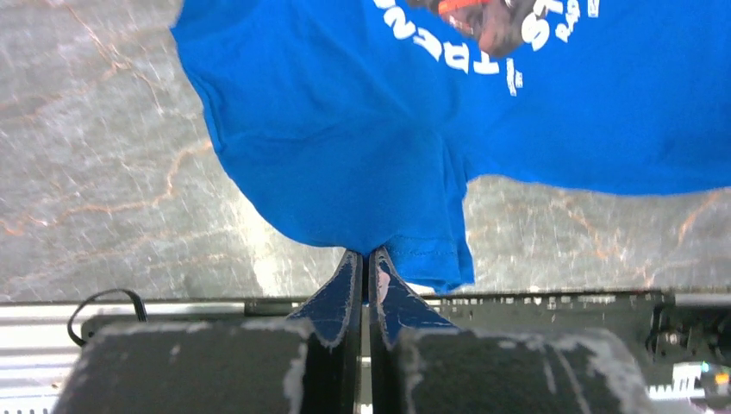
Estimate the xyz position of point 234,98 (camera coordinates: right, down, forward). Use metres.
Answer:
(-0.125, -0.099, 0.338)

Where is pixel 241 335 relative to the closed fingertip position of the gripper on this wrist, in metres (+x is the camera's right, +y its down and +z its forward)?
(-0.010, -0.007, -0.116)

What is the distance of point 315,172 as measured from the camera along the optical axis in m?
0.339

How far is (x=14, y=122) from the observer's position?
1.073ft

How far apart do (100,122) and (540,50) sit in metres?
0.428

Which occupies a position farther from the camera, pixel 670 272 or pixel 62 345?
pixel 670 272

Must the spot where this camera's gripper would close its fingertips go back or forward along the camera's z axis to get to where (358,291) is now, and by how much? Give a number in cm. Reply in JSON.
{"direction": "back", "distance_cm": 5.1}

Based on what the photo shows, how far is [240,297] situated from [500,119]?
1.047 ft

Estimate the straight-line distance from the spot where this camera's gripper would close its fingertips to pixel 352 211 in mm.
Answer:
186

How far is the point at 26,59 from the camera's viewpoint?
0.322m

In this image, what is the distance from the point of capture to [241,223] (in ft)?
1.189

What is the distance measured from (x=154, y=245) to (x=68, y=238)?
0.076m

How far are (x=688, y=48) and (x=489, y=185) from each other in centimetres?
26.2

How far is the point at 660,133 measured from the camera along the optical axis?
1.317 ft

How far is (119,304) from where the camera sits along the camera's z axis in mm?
358

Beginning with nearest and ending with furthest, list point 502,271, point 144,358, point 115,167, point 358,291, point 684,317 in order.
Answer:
1. point 144,358
2. point 358,291
3. point 115,167
4. point 502,271
5. point 684,317

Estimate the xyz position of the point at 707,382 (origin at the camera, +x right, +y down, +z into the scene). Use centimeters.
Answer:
(41.2, 21.4, 45.4)

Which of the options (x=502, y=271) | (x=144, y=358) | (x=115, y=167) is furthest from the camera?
(x=502, y=271)

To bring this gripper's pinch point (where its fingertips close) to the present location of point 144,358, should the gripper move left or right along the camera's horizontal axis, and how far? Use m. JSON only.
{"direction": "left", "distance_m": 0.018}

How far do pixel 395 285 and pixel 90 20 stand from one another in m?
0.386

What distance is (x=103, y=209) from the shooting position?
34.5 cm

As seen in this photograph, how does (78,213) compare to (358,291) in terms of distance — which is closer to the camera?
(358,291)

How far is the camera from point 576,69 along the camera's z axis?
0.384 metres

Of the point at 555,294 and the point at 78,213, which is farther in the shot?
the point at 555,294

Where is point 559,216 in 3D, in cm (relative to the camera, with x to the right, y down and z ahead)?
(20.4, 0.9, 40.3)

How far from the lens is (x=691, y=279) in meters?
0.434

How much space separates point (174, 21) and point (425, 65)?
232 mm
